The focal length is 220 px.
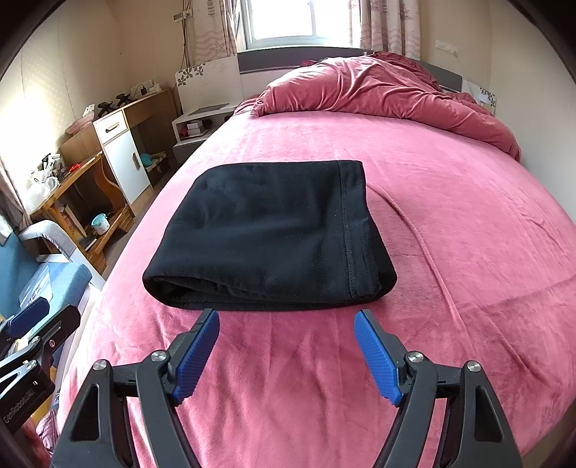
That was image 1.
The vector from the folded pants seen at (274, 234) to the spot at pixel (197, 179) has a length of 19.3 centimeters.
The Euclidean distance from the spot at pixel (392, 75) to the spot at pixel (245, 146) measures 94.3 centimeters.
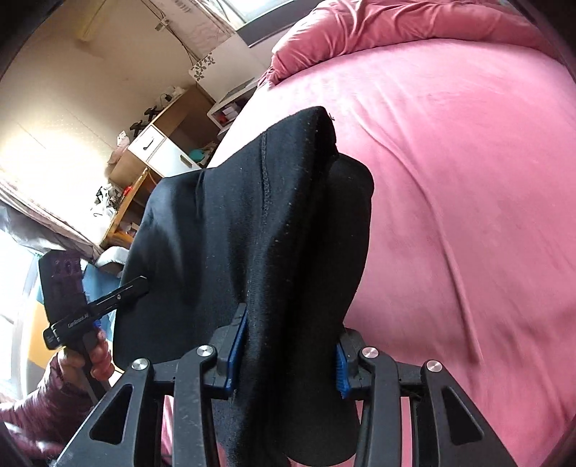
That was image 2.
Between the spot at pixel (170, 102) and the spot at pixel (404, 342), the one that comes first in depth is the spot at pixel (404, 342).
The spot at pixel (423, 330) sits 14.5 centimeters from the camera.
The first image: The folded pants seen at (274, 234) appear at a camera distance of 25.2 centimeters.
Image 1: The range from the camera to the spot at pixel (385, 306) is 23.5 centimeters.
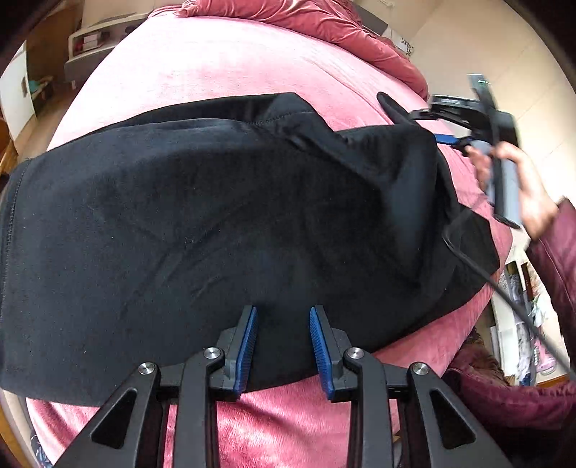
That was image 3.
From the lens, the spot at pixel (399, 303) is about 17.0 centimeters away.
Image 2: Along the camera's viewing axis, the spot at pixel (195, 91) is 145.2 centimeters out.
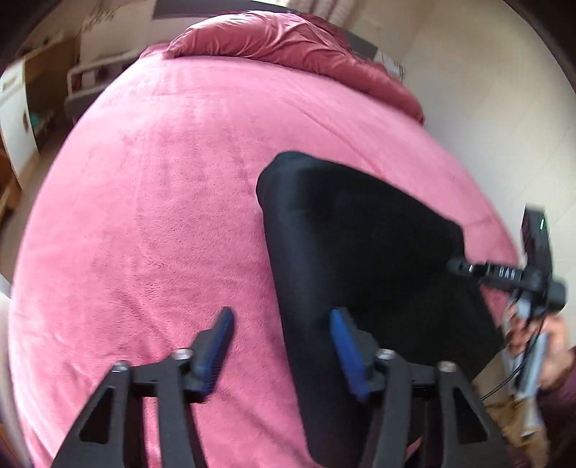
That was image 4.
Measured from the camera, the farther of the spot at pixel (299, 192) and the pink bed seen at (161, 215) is the pink bed seen at (161, 215).
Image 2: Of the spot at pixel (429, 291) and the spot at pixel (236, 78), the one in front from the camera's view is the spot at pixel (429, 291).
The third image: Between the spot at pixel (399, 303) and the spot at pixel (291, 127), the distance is 17.8 centimeters.
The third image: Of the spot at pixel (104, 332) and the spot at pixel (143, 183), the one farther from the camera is the spot at pixel (143, 183).
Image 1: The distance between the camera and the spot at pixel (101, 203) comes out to 101.0 centimeters.
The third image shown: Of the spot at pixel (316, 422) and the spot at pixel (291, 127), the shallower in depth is the spot at pixel (316, 422).
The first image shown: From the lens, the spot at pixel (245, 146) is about 59.5 centimeters away.
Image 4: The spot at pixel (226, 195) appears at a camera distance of 23.2 centimeters.
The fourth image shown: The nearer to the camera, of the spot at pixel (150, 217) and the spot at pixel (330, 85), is the spot at pixel (150, 217).
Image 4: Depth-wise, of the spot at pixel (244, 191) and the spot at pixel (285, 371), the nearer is the spot at pixel (285, 371).
